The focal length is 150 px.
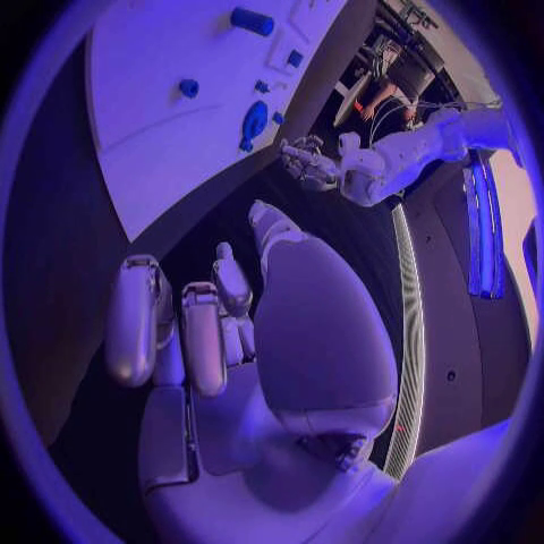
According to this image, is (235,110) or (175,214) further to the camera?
(175,214)

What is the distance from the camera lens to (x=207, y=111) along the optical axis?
5.54 inches

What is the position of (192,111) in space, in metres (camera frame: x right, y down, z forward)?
(-0.081, -0.140, 0.121)

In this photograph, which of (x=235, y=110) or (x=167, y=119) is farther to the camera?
(x=235, y=110)

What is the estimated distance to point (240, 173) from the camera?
1.225 ft

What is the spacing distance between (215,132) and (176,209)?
0.12 m

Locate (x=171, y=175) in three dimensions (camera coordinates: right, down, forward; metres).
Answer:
(-0.123, -0.101, 0.162)

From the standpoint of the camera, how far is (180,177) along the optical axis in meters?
0.18

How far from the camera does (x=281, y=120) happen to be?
0.896 ft

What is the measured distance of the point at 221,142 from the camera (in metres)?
0.21

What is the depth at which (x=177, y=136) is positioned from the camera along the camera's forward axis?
0.426ft

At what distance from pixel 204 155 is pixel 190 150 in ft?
0.11

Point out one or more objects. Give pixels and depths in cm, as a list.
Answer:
- board [147, 149]: 10.6 cm

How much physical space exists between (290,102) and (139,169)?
366 millimetres

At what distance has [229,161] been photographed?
0.882 feet

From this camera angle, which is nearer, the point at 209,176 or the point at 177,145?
the point at 177,145

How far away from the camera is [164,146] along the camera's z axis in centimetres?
12.4

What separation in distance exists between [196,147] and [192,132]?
0.03m
